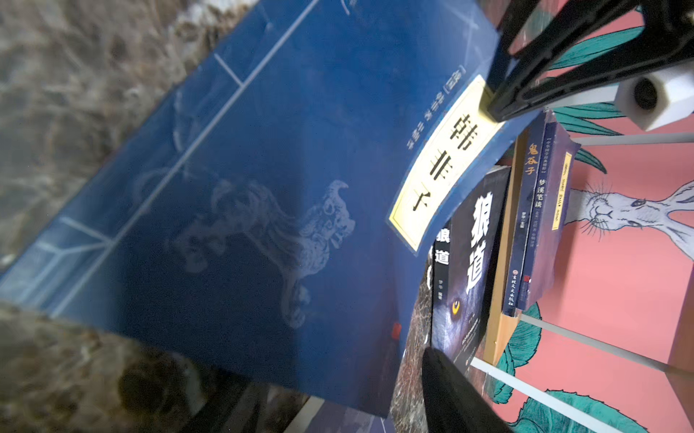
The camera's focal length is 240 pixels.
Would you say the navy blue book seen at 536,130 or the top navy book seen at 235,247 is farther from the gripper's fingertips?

The navy blue book

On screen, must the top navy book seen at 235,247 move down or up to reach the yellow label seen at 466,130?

Up

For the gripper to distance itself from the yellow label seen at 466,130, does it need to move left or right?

Left

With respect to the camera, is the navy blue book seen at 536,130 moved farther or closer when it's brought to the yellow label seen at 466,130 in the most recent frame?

Closer

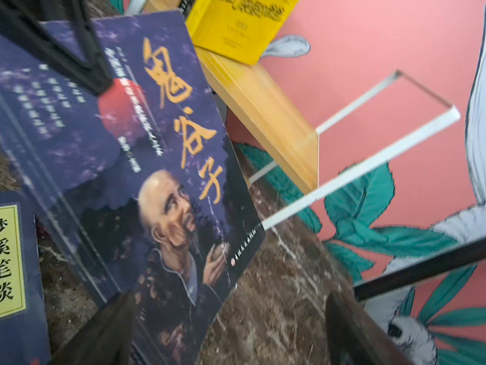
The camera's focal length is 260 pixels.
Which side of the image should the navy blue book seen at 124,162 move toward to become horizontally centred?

Right

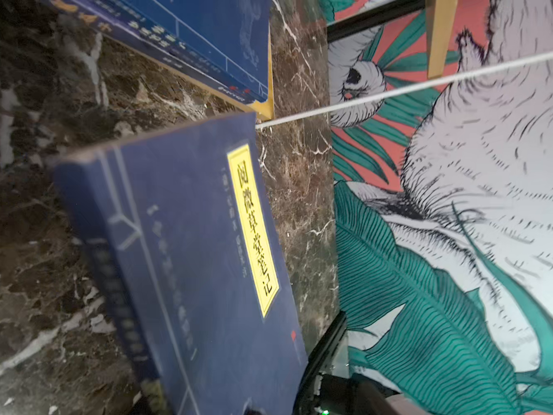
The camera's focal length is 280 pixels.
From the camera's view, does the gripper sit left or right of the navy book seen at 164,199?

Right

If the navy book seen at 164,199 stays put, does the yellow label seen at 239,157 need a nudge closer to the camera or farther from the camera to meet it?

Closer

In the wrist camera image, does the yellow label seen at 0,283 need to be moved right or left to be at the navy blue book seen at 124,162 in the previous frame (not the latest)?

Right

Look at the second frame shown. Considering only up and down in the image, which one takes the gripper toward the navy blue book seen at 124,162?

Up

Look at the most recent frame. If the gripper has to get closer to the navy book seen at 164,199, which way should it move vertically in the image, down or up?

Up

